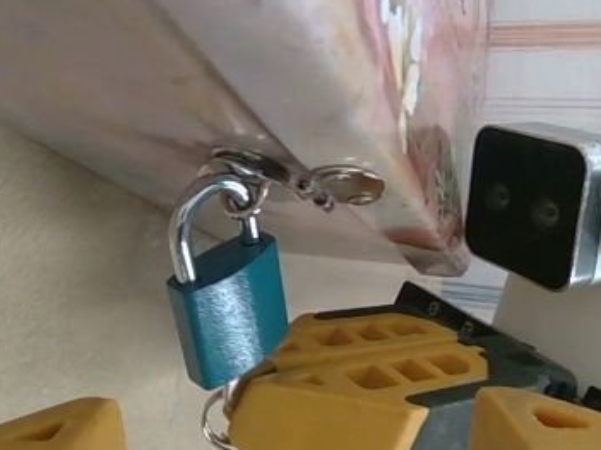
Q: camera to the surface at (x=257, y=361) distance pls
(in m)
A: 0.139 meters
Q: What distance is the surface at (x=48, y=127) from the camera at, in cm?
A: 13.5 centimeters
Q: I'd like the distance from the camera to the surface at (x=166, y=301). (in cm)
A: 21.2 centimeters
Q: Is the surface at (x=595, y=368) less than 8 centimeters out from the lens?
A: No
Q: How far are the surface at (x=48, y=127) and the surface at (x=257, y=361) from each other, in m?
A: 0.064 meters
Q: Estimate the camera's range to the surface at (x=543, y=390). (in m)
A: 0.171 meters
